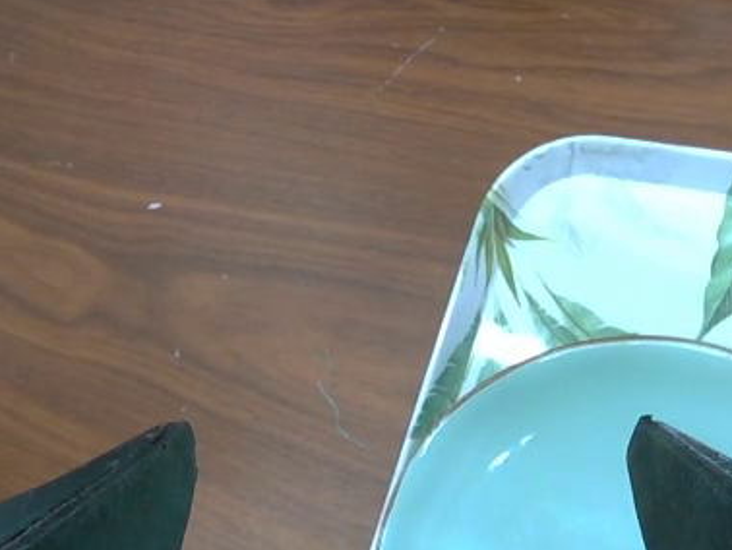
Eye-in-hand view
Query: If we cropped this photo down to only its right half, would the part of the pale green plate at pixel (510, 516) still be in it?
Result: yes
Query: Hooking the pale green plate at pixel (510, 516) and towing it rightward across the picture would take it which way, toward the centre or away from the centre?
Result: away from the centre
